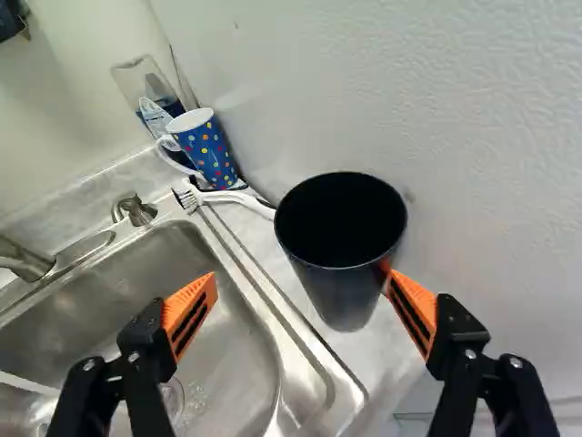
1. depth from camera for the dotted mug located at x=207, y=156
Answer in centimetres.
41.4 cm.
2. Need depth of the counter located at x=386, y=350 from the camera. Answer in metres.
0.236 m.
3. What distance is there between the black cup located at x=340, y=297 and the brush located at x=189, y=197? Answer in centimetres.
38.0 cm.
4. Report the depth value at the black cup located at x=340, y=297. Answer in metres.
0.159 m.
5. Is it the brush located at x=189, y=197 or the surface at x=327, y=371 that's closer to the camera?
The surface at x=327, y=371.
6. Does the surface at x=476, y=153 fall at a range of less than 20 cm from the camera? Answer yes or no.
Yes.
